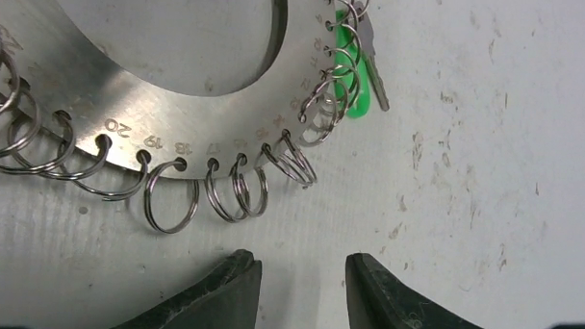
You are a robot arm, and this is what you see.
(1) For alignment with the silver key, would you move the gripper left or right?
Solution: right
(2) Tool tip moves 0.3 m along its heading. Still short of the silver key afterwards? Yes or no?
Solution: no
